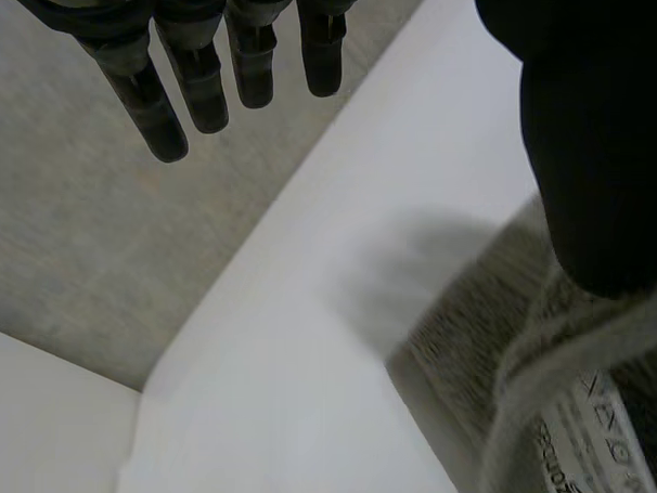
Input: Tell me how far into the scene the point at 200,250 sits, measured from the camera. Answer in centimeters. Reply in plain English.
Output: In camera coordinates, the point at 200,250 has a depth of 59.2 cm.
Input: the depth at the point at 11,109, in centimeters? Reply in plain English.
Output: The camera depth at the point at 11,109 is 48.6 cm.
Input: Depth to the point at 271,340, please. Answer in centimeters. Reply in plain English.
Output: The distance between the lens and the point at 271,340 is 34.3 cm.
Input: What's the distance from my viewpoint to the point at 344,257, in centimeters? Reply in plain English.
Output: The point at 344,257 appears at a camera distance of 32.5 cm.
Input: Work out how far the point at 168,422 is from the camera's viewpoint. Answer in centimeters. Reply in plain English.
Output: The point at 168,422 lies at roughly 42.8 cm from the camera.
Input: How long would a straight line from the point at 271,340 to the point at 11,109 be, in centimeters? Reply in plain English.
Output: The estimated distance from the point at 11,109 to the point at 271,340 is 41.5 cm.
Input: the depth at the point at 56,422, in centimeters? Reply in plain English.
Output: In camera coordinates, the point at 56,422 has a depth of 46.0 cm.
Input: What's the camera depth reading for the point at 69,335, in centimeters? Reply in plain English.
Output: The depth of the point at 69,335 is 56.7 cm.
